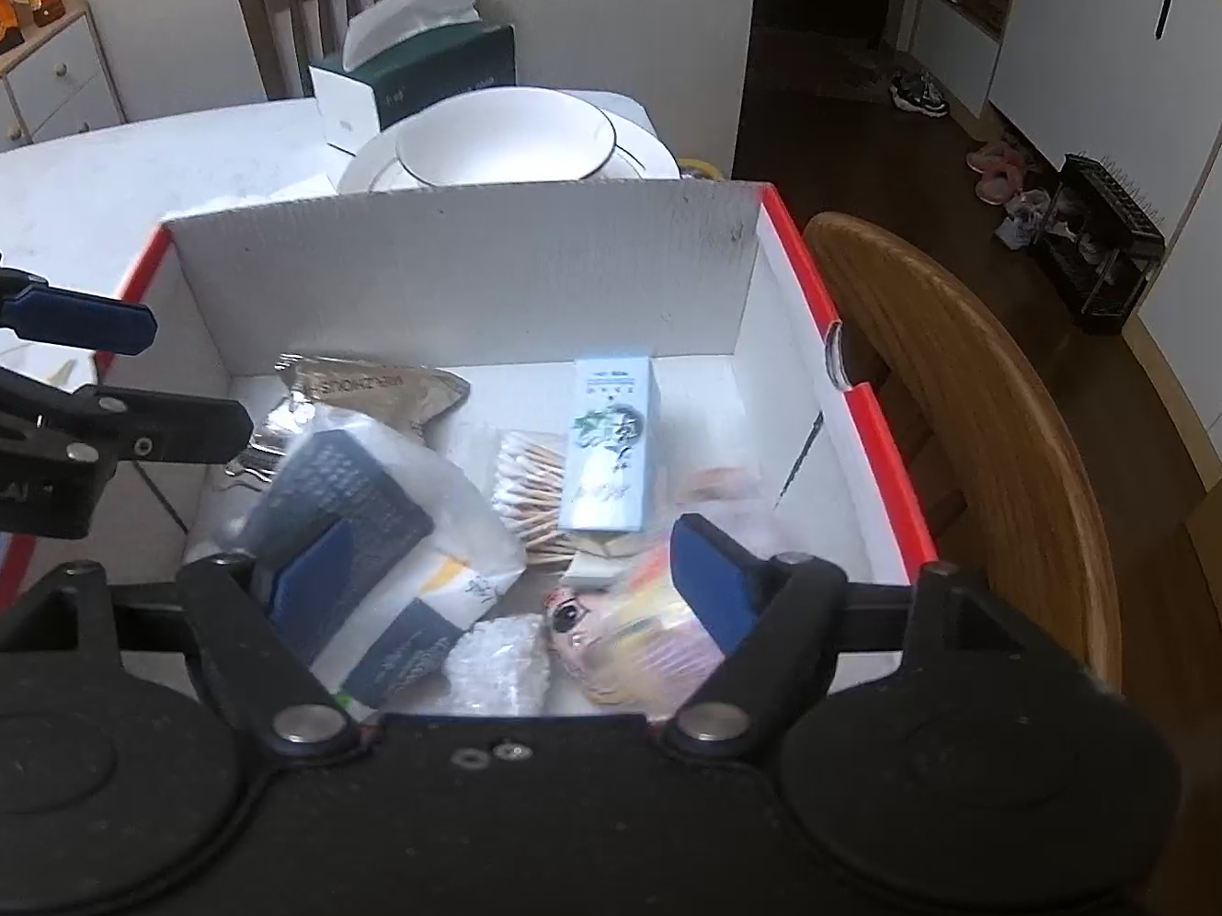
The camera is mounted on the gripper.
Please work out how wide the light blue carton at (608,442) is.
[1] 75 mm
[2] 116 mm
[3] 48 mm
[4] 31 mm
[4] 31 mm
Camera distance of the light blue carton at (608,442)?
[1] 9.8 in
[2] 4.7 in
[1] 9.8 in
